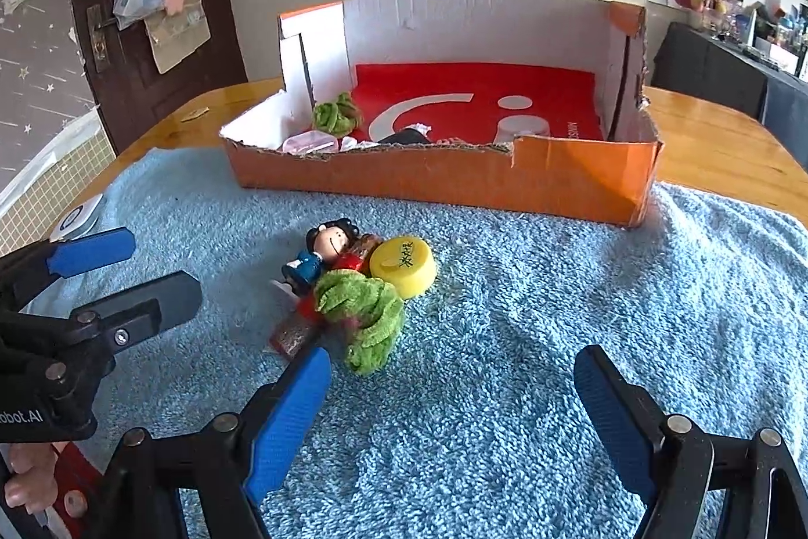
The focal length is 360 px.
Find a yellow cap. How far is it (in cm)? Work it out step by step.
Location: (402, 261)
Edges: (379, 245), (432, 283)
Size in the image = √((432 − 379)² + (283 − 245)²) = 65 px
True size ≈ 3.1 cm
Depth = focal length × true size ÷ size in the image = 360 × 3.1 ÷ 65 = 17.2 cm
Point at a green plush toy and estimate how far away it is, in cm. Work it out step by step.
Location: (367, 305)
Edges: (340, 269), (388, 355)
Size in the image = √((388 − 340)² + (355 − 269)²) = 98 px
True size ≈ 3.7 cm
Depth = focal length × true size ÷ size in the image = 360 × 3.7 ÷ 98 = 13.6 cm
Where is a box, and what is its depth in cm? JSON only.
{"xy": [567, 143], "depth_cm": 14.6}
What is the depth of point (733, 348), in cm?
12.3
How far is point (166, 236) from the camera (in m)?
0.211
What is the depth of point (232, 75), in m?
1.366
